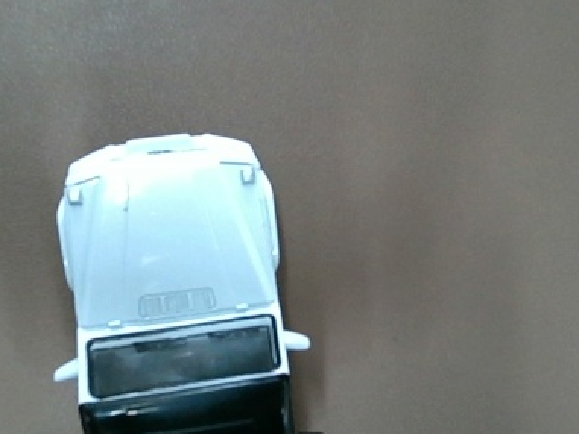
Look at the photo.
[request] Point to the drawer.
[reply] drawer not visible
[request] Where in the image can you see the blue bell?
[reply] no blue bell visible
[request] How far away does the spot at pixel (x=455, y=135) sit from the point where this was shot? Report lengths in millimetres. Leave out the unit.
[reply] 171
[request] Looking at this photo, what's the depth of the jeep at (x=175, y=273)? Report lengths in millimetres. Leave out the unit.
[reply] 128
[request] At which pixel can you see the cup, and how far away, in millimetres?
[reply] not found
